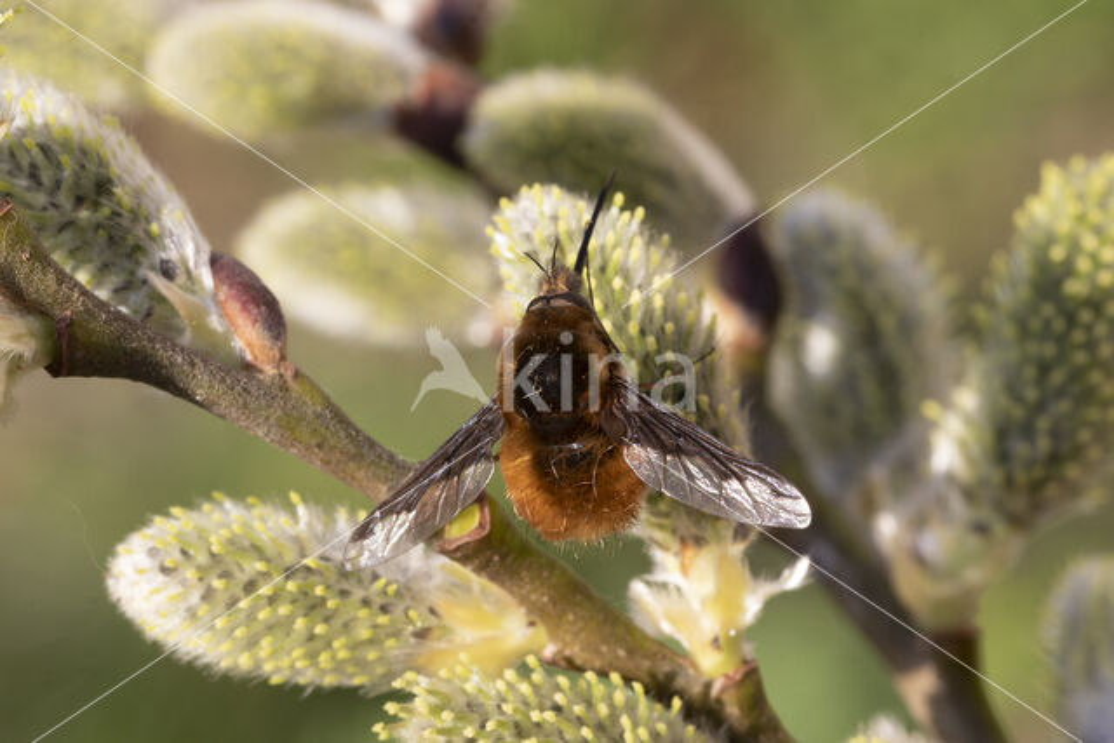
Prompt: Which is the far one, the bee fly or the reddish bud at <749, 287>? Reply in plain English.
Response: The reddish bud lies farther out.

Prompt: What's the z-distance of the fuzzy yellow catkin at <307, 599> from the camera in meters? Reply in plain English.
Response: It's 0.091m away.

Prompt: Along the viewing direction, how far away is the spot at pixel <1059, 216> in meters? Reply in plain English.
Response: The spot at pixel <1059, 216> sits about 0.114m away.

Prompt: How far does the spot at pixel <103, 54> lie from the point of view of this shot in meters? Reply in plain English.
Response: That's 0.132m.

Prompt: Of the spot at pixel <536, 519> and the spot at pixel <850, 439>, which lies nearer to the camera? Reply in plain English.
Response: The spot at pixel <536, 519>, it seems.

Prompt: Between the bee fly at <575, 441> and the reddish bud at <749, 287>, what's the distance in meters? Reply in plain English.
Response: About 0.040m, straight-line.

